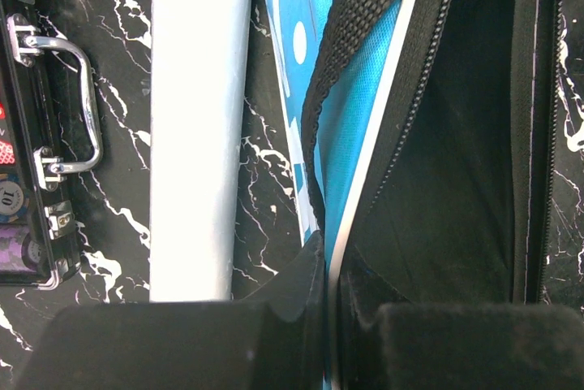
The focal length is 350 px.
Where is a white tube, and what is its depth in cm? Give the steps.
Position in the image: (199, 40)
Edge pixels: (151, 149), (238, 151)
Size in the image = sqrt((238 - 151)^2 + (151 - 149)^2) = 87 px
Actual size ≈ 6.1 cm
Depth = focal length * actual size / size in the image = 350 * 6.1 / 87 = 24.5 cm
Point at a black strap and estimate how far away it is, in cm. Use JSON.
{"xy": [342, 48], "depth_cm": 9.3}
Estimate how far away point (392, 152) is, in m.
0.094
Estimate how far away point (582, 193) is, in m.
0.305
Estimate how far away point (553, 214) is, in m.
0.310
